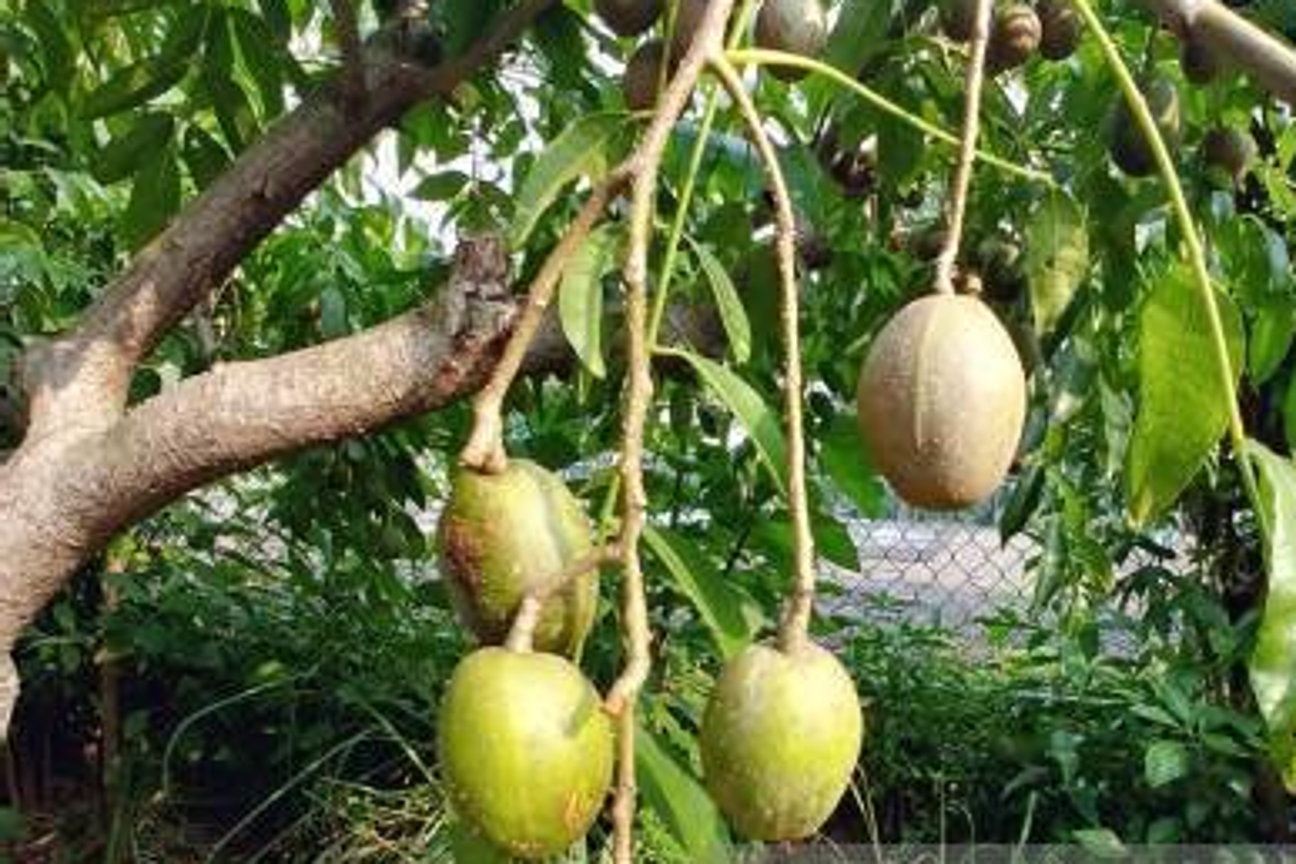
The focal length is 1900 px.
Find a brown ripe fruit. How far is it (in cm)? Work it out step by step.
Position in the image: (942, 403)
Edges: (942, 296), (942, 507)
Apparent span = 507 - 296 = 211 px
Physical span ~ 6.6 cm
Distance = focal length * physical span / apparent span = 1900 * 6.6 / 211 = 59.4 cm
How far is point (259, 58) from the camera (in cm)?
104.8
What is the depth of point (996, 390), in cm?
59.7
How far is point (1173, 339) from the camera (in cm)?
61.1
